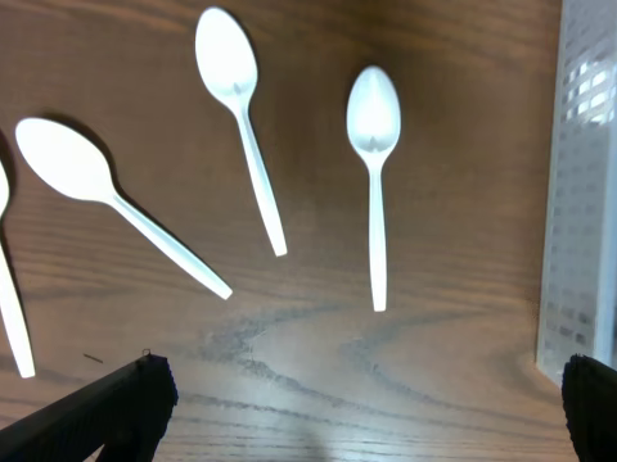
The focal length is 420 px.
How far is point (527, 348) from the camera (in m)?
0.315
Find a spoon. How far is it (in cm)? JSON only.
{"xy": [67, 161], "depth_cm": 27.3}
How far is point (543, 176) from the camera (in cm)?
31.6
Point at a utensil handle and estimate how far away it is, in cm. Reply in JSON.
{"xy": [175, 250], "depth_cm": 28.6}
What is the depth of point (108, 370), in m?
0.284
